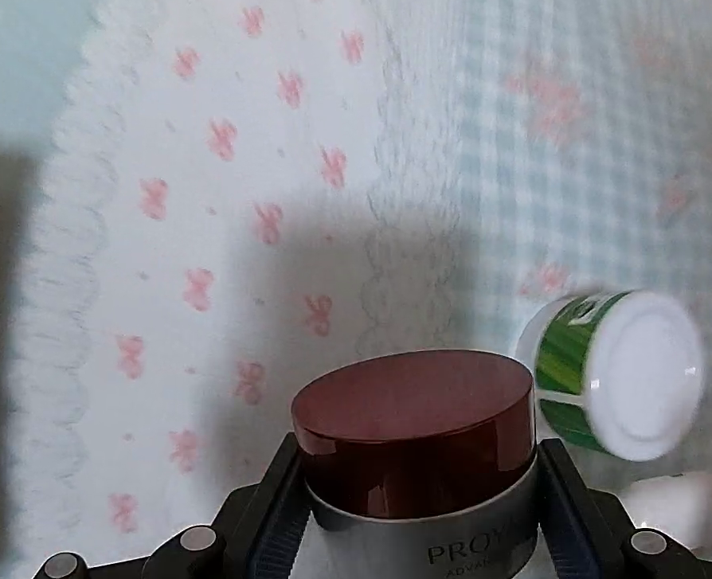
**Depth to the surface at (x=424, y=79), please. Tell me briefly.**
Around 8.5 inches.

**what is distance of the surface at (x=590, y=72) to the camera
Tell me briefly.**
Close to 9.4 inches.

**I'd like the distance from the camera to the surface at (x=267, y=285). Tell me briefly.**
7.5 inches, roughly.

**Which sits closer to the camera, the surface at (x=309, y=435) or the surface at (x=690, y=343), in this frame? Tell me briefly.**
Should be the surface at (x=309, y=435).

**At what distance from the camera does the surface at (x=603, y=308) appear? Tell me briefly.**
6.7 inches from the camera.

